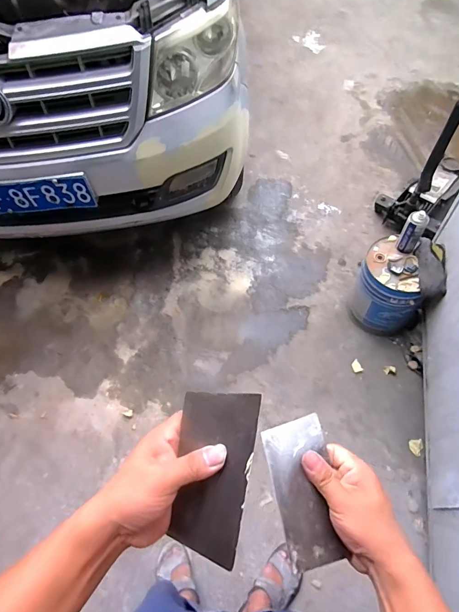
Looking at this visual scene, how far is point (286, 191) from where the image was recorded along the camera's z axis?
2.207 m

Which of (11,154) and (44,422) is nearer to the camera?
(11,154)

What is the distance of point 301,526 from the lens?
362 mm

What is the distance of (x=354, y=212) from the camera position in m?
2.179

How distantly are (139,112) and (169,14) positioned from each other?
28.2 cm

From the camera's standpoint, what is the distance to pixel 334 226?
2011 millimetres

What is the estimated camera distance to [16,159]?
1.275 meters

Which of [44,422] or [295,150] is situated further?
[295,150]

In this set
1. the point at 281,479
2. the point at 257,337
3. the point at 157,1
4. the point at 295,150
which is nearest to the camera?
the point at 281,479

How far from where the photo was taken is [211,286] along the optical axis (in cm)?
188.1

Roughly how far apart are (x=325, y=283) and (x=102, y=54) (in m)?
1.312

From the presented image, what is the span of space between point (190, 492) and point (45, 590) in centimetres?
12.8

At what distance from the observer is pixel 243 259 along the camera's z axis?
1.954m

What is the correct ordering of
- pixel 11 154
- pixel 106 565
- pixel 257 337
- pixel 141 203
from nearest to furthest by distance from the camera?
1. pixel 106 565
2. pixel 11 154
3. pixel 141 203
4. pixel 257 337

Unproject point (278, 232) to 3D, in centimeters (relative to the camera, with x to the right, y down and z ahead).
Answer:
(27.6, -40.9, 203.9)

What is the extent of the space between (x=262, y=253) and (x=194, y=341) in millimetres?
617

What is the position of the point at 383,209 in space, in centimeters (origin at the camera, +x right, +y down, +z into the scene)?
(85.6, -53.6, 204.0)

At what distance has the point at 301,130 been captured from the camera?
8.006ft

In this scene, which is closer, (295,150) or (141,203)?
(141,203)

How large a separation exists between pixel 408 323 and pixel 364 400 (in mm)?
406

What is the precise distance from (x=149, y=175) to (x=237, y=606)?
4.854 feet

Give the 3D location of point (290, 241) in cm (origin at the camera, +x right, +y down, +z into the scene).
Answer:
(33.5, -35.4, 200.3)

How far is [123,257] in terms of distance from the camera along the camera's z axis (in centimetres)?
201.7
